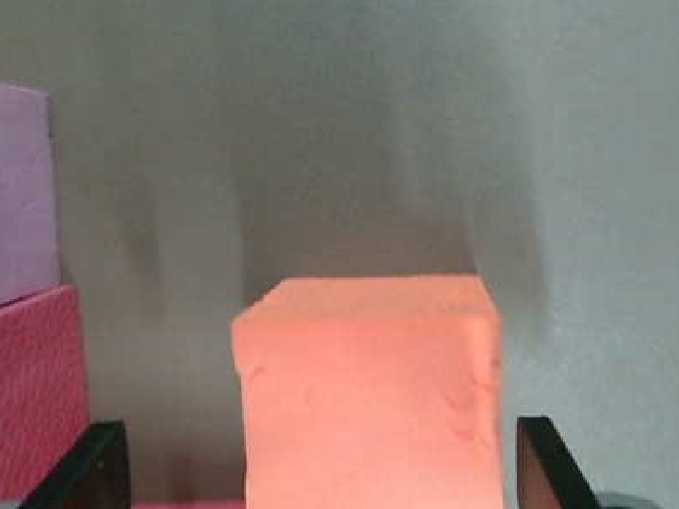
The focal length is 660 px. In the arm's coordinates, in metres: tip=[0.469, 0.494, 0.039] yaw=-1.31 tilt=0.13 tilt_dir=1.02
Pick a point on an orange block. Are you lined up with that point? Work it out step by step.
Orange block: at (374, 432)
Going straight down, the gripper lands at: (324, 429)
Gap right in the picture ≈ 0.014 m
Gap up in the picture ≈ 0.008 m
Picture right, in the arm's axes = (cos(yaw), sin(yaw)) = (cos(-1.31), sin(-1.31)) = (0.258, -0.966)
Picture up, in the arm's axes = (-sin(yaw), cos(yaw)) = (0.966, 0.258)
Move = gap right · picture right + gap up · picture up = 0.014 · (0.258, -0.966) + 0.008 · (0.966, 0.258) = (0.011, -0.011) m
Goal = tip + move = (0.469, 0.494) + (0.011, -0.011) = (0.480, 0.483) m
Distance to move = √(0.011² + (-0.011)²) = 0.016 m
Lined up (within 0.02 m)? 0.016 < 0.02, so yes
